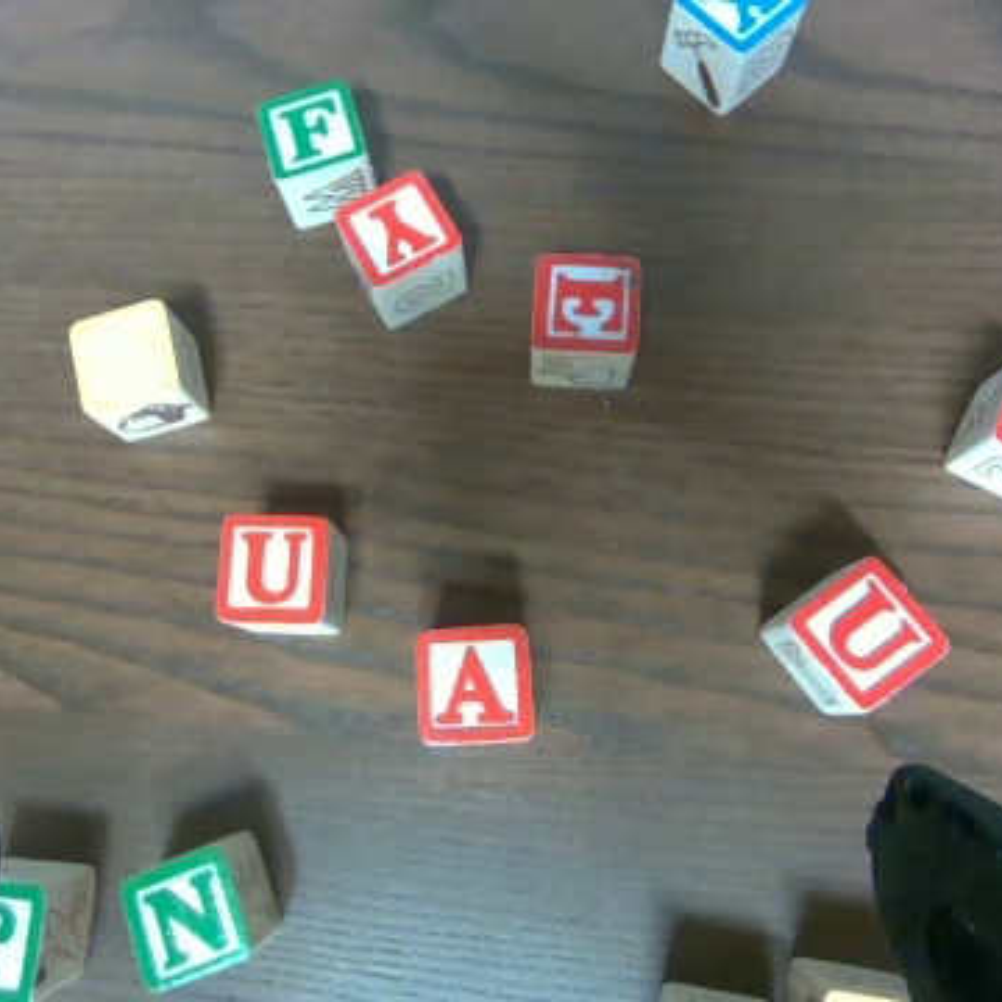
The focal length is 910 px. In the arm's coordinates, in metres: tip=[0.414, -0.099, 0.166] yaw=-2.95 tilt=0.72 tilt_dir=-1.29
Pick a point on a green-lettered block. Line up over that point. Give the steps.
Green-lettered block: pixel (310, 123)
Spot straight below the gripper: (465, 773)
Gap right in the picture ≈ -0.047 m
Gap up in the picture ≈ 0.195 m
Picture right, in the arm's axes = (cos(yaw), sin(yaw)) = (cos(-2.95), sin(-2.95)) = (-0.982, -0.190)
Picture up, in the arm's axes = (-sin(yaw), cos(yaw)) = (0.190, -0.982)
Move = gap right × picture right + gap up × picture up = -0.047 × (-0.982, -0.190) + 0.195 × (0.190, -0.982) = (0.083, -0.183) m
Target = tip + move = (0.414, -0.099) + (0.083, -0.183) = (0.497, -0.282) m
Distance to move = √(0.083² + (-0.183)²) = 0.201 m
Lined up already (within 0.02 m)? 0.201 ≥ 0.02, so no
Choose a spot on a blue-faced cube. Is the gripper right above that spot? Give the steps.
Blue-faced cube: pixel (747, 45)
Spot straight below the gripper: (465, 773)
Gap right in the picture ≈ 0.087 m
Gap up in the picture ≈ 0.214 m
Picture right, in the arm's axes = (cos(yaw), sin(yaw)) = (cos(-2.95), sin(-2.95)) = (-0.982, -0.190)
Picture up, in the arm's axes = (-sin(yaw), cos(yaw)) = (0.190, -0.982)
Move = gap right × picture right + gap up × picture up = 0.087 × (-0.982, -0.190) + 0.214 × (0.190, -0.982) = (-0.045, -0.227) m
Target = tip + move = (0.414, -0.099) + (-0.045, -0.227) = (0.369, -0.326) m
Distance to move = √((-0.045)² + (-0.227)²) = 0.231 m
Lined up (within 0.02 m)? 0.231 ≥ 0.02, so no
